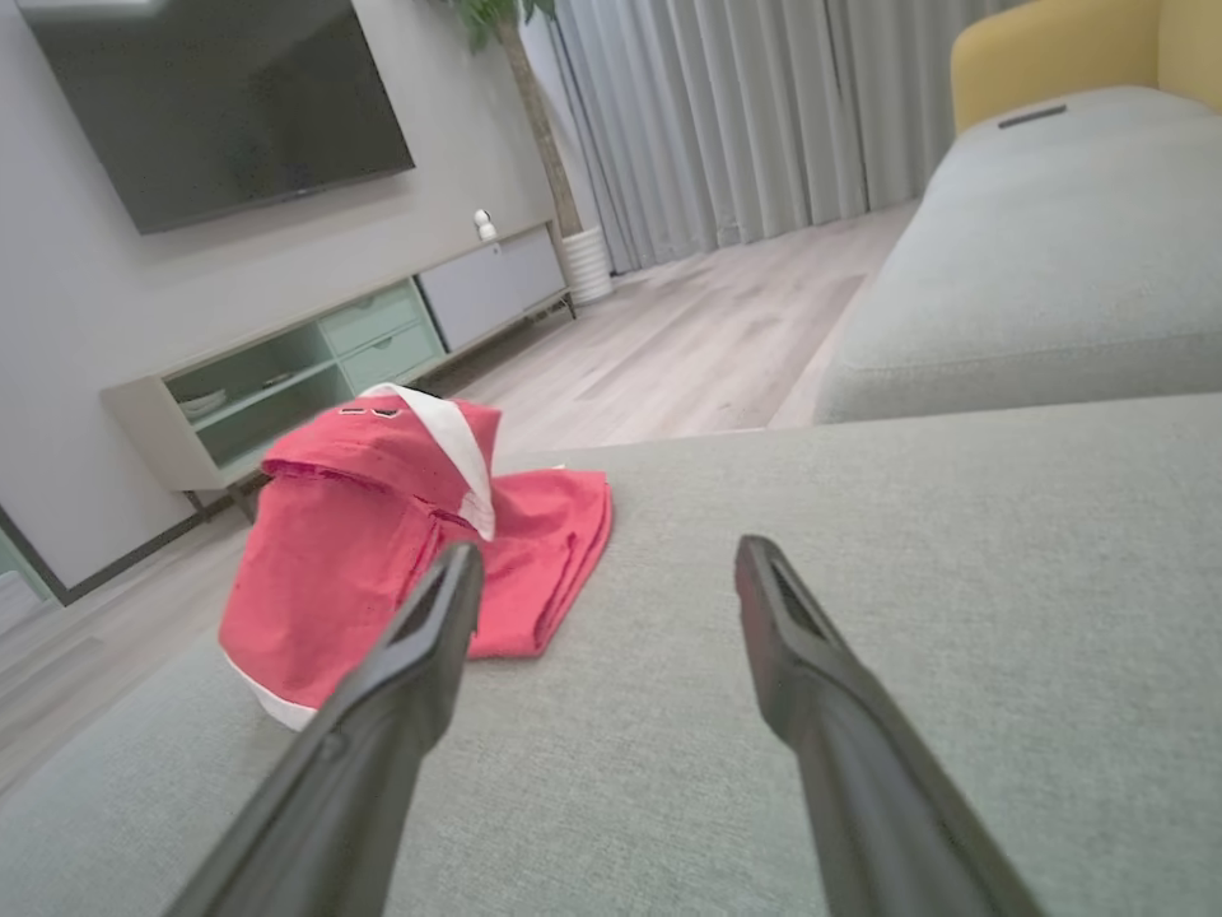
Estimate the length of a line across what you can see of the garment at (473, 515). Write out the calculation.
Actual size ≈ 21.6 cm
Opposite edges: (233, 589), (604, 476)
Size in the image = √((604 − 233)² + (589 − 476)²) = 388 px
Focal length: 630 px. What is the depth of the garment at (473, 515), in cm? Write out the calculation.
Depth = focal length × actual size ÷ size in the image = 630 × 21.6 ÷ 388 = 35.1 cm
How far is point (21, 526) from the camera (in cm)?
167.8
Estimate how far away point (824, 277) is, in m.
2.351
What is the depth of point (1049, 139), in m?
1.217
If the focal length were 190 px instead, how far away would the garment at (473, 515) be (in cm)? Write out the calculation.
Depth = focal length × actual size ÷ size in the image = 190 × 21.6 ÷ 388 = 10.6 cm
